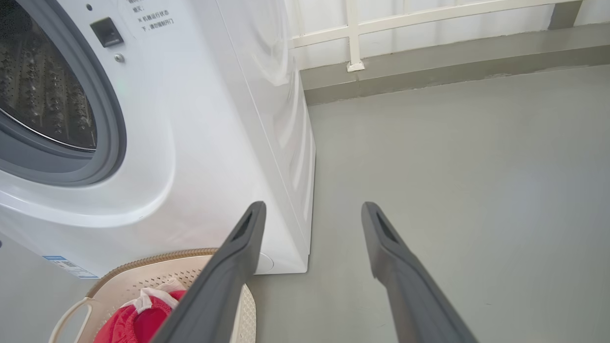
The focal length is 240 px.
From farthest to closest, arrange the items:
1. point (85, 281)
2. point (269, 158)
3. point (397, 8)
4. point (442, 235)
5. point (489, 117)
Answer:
point (397, 8), point (489, 117), point (85, 281), point (442, 235), point (269, 158)

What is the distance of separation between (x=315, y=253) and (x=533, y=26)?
1161mm

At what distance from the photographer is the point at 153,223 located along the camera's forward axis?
1.177 feet

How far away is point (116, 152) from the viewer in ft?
0.95

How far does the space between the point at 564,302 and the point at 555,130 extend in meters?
0.44

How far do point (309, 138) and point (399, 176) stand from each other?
0.804 feet

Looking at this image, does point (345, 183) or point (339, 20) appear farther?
point (339, 20)

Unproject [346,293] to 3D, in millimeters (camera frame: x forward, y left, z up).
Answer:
(427, -74, -215)

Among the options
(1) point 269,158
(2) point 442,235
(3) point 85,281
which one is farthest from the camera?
(3) point 85,281

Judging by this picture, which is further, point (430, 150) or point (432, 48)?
point (432, 48)

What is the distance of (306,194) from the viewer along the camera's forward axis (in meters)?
0.52

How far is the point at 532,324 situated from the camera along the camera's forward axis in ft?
1.09

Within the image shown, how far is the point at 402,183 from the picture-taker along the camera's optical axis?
1.884ft

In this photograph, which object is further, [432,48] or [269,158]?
[432,48]

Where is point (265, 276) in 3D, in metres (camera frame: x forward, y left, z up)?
(0.492, 0.080, -0.212)

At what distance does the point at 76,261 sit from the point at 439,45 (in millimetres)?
1279

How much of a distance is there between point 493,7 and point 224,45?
103.1 cm

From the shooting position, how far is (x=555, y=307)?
13.25 inches

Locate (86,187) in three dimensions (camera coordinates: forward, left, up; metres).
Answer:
(0.342, 0.318, -0.024)

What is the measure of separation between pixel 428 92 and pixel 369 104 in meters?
0.19

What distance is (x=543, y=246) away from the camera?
1.307ft

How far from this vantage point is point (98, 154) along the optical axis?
291 millimetres

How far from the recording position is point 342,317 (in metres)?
0.40
